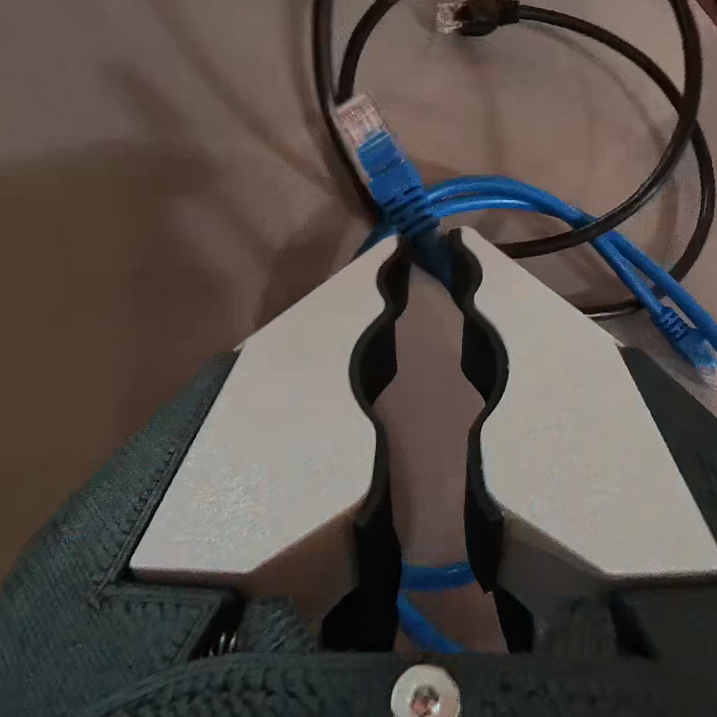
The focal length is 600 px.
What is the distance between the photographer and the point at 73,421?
181 mm

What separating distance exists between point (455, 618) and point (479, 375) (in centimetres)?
10.2

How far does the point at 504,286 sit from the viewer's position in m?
0.11

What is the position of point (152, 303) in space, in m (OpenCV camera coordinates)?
(-0.063, -0.019, 0.196)

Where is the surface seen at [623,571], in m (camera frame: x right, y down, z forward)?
(0.029, 0.022, 0.064)

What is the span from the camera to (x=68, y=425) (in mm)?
180

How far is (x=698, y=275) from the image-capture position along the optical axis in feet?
0.80

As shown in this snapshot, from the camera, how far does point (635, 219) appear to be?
9.80 inches

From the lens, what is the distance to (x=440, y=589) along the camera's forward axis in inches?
7.16

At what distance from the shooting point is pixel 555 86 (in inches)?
10.61

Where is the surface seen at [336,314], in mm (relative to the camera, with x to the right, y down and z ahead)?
(-3, -9, 106)

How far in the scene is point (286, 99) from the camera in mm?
234

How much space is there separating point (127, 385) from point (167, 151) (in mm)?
87

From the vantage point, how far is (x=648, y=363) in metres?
0.09
